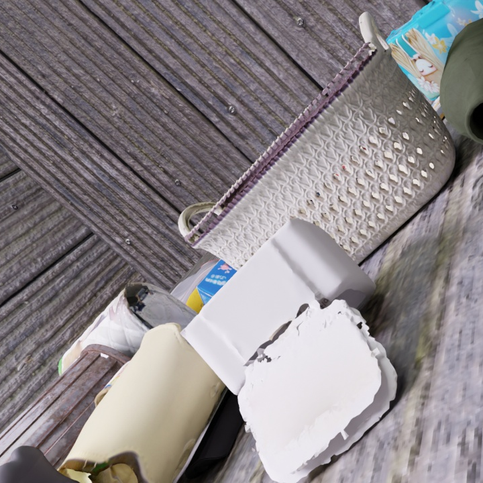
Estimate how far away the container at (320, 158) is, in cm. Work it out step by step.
Edge pixels: (383, 38), (195, 248)
Actual size ≈ 25.6 cm
Size in pixels = √((383 − 195)² + (248 − 38)²) = 282 px
Focal length ≈ 620 px
Distance from the camera = focal length × actual size / size in pixels = 620 × 25.6 / 282 = 56.3 cm
